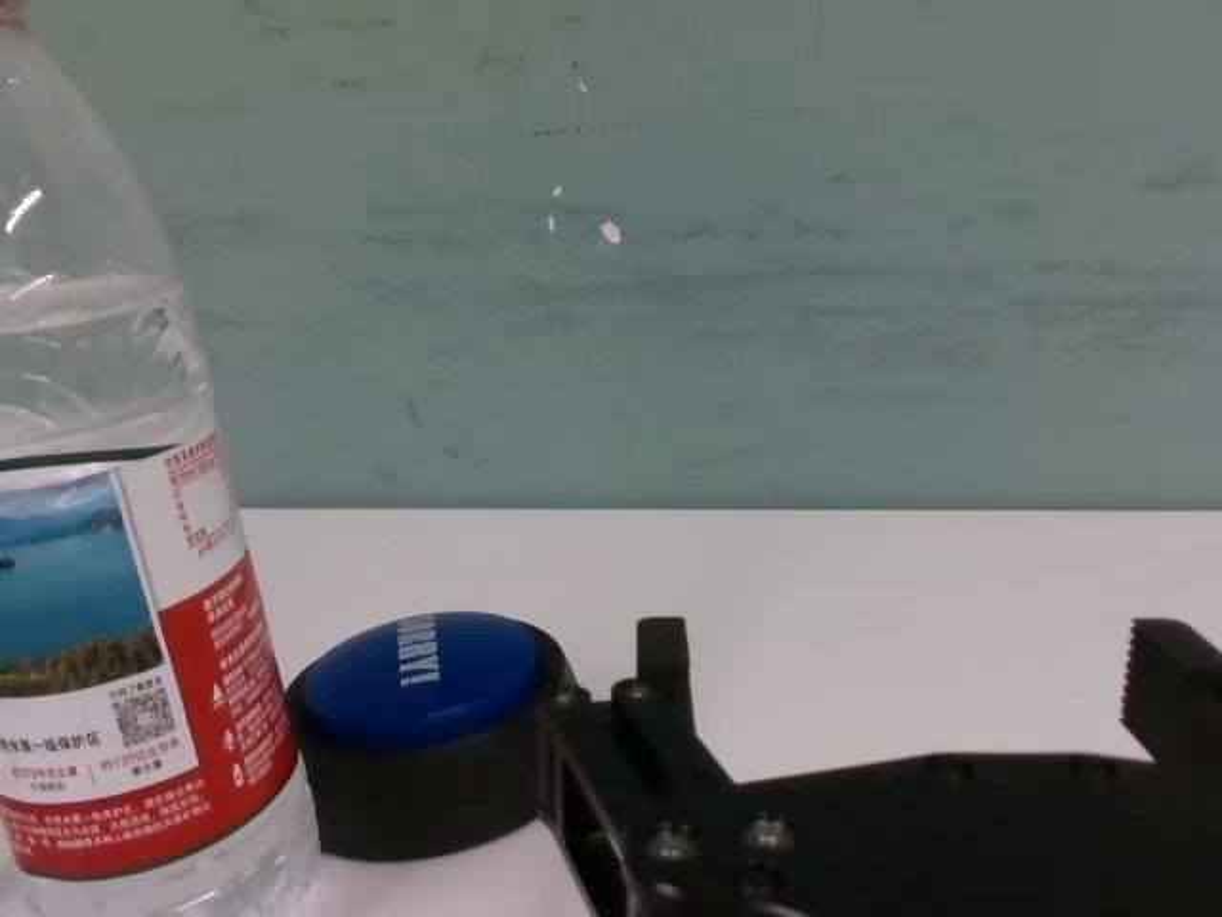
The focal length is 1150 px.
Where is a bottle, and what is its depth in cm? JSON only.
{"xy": [155, 793], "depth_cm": 23.7}
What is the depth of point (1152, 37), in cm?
41.1
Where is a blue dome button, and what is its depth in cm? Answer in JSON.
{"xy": [413, 682], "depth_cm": 30.4}
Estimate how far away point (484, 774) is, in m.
0.29
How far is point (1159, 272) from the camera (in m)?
0.44
